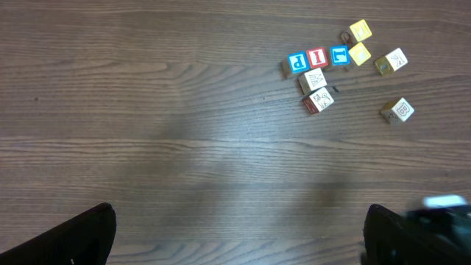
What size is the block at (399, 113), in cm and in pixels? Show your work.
Real span: about 4.1 cm
Edges: (388, 102), (406, 120)
Span in the image = sqrt((406 - 388)^2 + (120 - 102)^2) = 25 px
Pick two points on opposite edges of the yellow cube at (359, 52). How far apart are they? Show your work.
Real span: about 3.1 cm
Edges: (354, 46), (365, 61)
Span in the image = sqrt((365 - 354)^2 + (61 - 46)^2) = 19 px
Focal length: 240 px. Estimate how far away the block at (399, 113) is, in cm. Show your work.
Distance from the camera = focal length * real span / span in the image = 240 * 4.1 / 25 = 39.4 cm
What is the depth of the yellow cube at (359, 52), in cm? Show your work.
Distance from the camera = focal length * real span / span in the image = 240 * 3.1 / 19 = 39.2 cm
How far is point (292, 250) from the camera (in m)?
0.387
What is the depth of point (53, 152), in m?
0.358
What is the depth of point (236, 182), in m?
0.384
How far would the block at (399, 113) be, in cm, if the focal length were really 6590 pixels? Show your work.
Distance from the camera = focal length * real span / span in the image = 6590 * 4.1 / 25 = 1080.8 cm
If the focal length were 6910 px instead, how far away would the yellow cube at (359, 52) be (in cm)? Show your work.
Distance from the camera = focal length * real span / span in the image = 6910 * 3.1 / 19 = 1127.4 cm
